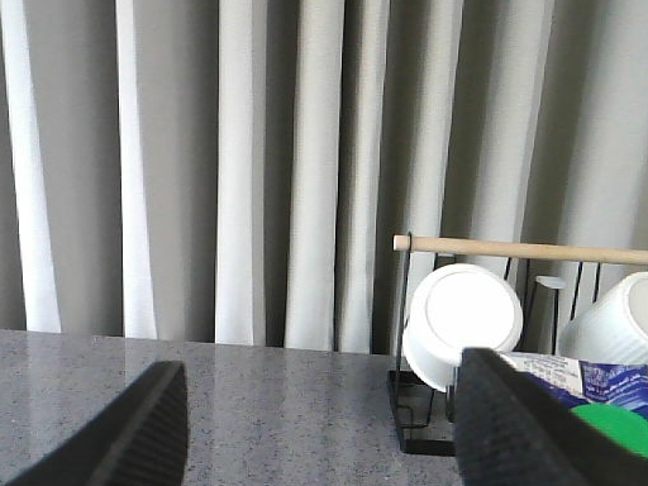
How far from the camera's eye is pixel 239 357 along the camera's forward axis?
710 mm

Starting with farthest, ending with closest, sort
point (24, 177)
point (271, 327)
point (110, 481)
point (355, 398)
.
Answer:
point (271, 327) > point (24, 177) > point (355, 398) > point (110, 481)

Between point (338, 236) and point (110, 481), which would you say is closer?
point (110, 481)

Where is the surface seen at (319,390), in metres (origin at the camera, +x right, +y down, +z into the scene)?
(-0.004, 0.152, 0.643)

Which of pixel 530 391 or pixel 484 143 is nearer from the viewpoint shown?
pixel 530 391

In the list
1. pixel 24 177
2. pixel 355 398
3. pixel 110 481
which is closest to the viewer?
pixel 110 481

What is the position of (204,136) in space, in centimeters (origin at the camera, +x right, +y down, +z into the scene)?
(-13.5, -12.1, 70.5)

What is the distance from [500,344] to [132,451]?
1.382 ft

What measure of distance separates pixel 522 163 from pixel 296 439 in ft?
1.177

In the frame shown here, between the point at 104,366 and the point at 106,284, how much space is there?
12.0 cm

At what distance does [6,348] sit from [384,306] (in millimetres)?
428

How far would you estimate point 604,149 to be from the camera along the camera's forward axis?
0.650m

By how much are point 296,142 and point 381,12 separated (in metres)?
0.160

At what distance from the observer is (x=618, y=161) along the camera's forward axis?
64.6 centimetres

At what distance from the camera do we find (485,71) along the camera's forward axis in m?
0.656

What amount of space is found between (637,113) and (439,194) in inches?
8.34

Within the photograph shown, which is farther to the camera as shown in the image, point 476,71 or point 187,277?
point 187,277

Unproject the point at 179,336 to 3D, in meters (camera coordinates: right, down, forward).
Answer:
(-0.174, 0.112, 0.753)

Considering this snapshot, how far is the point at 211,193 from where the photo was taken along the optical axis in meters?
0.728

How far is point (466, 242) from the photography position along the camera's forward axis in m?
0.555

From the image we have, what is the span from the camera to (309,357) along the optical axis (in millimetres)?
718

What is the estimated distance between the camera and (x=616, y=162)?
0.646 metres

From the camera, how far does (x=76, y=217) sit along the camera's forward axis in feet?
2.346
